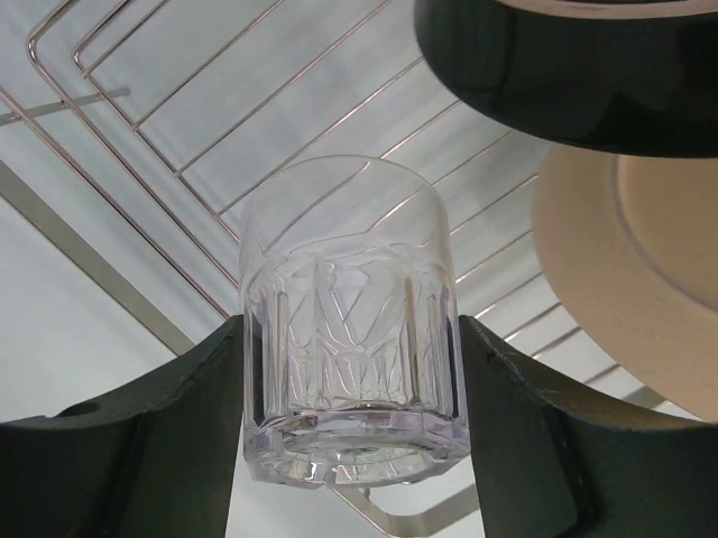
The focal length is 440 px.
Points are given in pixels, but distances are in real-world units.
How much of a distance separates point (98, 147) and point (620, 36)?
0.809ft

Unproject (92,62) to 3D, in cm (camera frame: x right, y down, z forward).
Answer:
(-13.6, -10.3, 22.1)

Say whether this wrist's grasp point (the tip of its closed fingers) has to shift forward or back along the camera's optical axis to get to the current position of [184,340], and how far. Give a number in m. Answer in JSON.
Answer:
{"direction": "forward", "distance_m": 0.026}

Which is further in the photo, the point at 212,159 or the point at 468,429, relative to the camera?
the point at 212,159

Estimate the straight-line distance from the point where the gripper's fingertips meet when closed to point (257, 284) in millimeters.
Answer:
40

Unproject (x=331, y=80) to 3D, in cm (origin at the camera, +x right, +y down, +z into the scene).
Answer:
(-1.6, -10.0, 23.5)

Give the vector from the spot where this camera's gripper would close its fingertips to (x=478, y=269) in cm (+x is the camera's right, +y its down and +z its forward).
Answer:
(8.0, -1.5, 14.3)

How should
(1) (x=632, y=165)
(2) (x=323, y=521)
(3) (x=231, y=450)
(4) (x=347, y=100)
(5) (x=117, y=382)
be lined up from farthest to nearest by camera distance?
(2) (x=323, y=521), (5) (x=117, y=382), (4) (x=347, y=100), (1) (x=632, y=165), (3) (x=231, y=450)

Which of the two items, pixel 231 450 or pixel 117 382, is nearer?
pixel 231 450

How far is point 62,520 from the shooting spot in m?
0.058

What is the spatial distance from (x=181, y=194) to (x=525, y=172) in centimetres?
20.6

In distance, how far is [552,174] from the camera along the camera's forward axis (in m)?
0.225

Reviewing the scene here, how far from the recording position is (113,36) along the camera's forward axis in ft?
0.712

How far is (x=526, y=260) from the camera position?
29.3cm

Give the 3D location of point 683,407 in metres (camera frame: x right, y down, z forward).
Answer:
(0.132, 0.058, 0.176)

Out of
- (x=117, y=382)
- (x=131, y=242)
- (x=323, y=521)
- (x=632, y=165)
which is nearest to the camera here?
(x=632, y=165)

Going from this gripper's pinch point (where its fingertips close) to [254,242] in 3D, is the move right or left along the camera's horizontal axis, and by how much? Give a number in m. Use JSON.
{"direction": "left", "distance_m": 0.031}

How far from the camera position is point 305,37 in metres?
0.226

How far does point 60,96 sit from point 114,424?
0.218 metres

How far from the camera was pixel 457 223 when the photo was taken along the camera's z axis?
277 mm

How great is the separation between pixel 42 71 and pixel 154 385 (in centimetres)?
19.8

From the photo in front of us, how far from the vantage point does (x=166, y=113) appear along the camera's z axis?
0.769ft

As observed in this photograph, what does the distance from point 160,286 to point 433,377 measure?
22.1 cm

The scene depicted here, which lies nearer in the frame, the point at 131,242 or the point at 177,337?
the point at 177,337

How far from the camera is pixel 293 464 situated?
0.111m

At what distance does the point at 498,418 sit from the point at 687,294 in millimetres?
130

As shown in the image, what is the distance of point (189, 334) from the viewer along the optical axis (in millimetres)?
293
